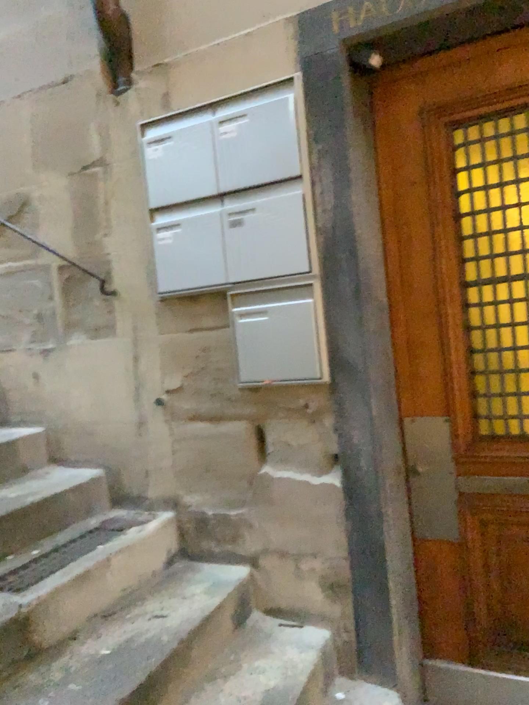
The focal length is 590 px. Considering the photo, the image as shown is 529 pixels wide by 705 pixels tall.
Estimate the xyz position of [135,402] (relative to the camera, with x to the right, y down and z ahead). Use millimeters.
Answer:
(-486, 217, 2234)

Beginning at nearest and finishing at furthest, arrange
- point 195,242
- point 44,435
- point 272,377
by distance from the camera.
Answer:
point 272,377
point 195,242
point 44,435

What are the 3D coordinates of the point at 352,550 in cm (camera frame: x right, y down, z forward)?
(28, 65, 185)

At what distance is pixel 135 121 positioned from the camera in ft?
7.24

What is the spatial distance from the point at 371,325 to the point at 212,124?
2.88 ft

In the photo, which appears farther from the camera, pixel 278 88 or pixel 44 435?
pixel 44 435

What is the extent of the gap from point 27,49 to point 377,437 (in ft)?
6.93

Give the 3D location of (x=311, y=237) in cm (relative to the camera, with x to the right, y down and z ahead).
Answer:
(15, -34, 185)

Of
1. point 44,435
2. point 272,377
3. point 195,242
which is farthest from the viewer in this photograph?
point 44,435

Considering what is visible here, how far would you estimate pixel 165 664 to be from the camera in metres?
1.52

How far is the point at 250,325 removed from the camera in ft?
6.44

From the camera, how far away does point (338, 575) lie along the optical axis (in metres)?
1.89

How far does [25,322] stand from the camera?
2547mm

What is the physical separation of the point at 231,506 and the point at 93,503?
1.68ft

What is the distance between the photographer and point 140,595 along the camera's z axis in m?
1.86

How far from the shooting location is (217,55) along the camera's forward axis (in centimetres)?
201

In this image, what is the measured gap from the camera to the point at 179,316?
214cm

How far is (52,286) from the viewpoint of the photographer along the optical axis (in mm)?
2449

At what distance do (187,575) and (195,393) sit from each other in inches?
24.2

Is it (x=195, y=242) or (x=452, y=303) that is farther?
(x=195, y=242)

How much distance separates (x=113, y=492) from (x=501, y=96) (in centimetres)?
192

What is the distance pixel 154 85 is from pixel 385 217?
101 cm
